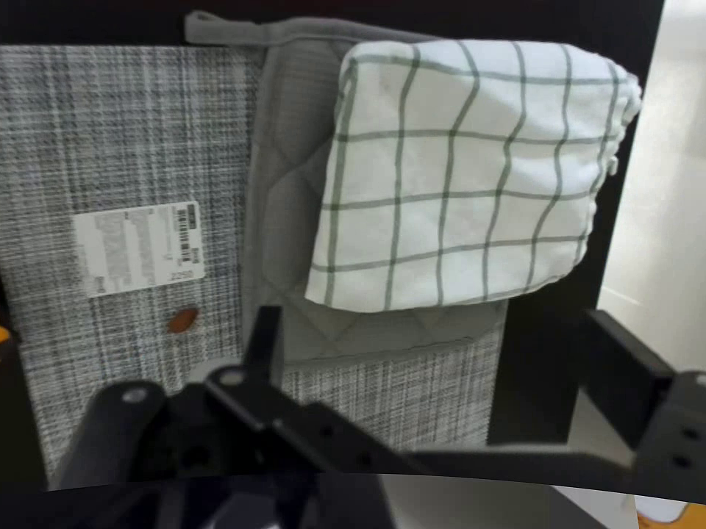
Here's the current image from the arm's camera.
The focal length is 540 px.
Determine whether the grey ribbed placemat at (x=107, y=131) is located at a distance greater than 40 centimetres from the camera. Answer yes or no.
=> No
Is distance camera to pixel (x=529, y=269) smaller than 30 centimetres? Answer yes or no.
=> No
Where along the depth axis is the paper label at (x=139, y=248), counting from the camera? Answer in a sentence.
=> Its depth is about 26.6 centimetres.
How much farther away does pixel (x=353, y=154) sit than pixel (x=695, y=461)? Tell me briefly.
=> Close to 17.9 centimetres.
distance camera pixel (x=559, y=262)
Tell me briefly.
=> 37.1 centimetres, roughly.
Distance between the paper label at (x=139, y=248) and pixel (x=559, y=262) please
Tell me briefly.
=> Straight line: 26.7 centimetres.
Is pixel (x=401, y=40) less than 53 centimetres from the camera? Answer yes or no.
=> Yes
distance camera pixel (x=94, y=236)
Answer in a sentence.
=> The camera is 25.5 centimetres from pixel (x=94, y=236).
